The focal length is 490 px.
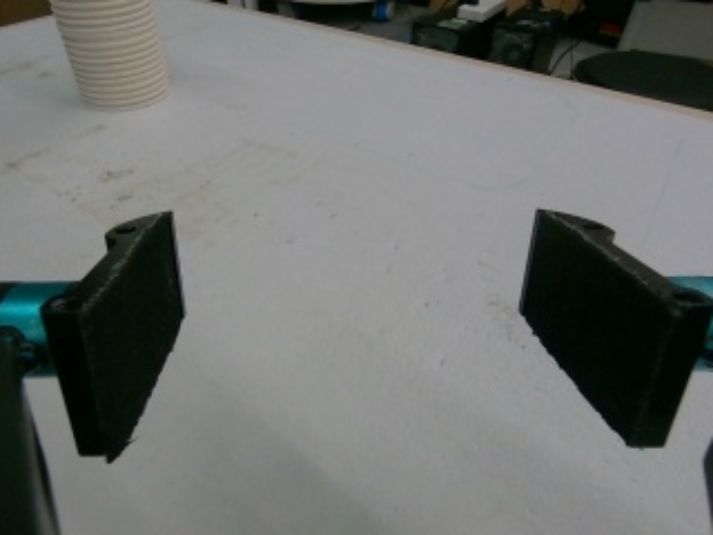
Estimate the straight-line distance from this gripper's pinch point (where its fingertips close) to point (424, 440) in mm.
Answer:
89

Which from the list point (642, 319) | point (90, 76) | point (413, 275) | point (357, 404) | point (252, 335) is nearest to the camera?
point (642, 319)

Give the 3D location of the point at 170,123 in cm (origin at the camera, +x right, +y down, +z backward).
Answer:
(-14.1, -10.9, -35.6)

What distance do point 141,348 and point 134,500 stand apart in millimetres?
97

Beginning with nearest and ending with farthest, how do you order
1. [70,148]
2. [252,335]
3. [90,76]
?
[252,335] < [70,148] < [90,76]

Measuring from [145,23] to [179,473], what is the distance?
339 millimetres

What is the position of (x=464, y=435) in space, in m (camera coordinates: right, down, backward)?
(0.039, 0.061, -0.180)

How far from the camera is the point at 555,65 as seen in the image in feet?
6.303

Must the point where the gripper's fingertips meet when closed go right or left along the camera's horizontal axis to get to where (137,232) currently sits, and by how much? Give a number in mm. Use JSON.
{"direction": "left", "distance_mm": 42}

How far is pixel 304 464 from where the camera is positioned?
16.8 cm

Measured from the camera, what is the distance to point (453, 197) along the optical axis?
0.296 meters

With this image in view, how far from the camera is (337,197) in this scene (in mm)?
290

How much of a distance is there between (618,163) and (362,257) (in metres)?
0.200

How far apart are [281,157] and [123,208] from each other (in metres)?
0.107

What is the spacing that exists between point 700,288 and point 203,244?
0.218m

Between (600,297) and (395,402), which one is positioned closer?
(600,297)

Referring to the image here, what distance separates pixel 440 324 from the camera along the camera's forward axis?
220 mm

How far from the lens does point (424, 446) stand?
0.577 feet

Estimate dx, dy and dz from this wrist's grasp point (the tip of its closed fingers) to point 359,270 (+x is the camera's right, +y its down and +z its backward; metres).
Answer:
(0.002, -0.005, -0.130)

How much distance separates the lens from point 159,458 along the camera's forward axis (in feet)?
0.541

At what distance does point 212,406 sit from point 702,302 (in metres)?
0.157

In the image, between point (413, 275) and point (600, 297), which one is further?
point (413, 275)

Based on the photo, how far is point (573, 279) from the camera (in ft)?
0.325

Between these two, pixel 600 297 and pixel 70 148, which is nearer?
pixel 600 297

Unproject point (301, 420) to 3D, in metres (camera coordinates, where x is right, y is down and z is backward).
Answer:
(-0.021, 0.057, -0.180)

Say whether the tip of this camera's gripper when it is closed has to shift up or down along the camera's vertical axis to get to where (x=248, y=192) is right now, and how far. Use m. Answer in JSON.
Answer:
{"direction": "up", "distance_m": 0.052}

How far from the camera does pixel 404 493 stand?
0.163 metres
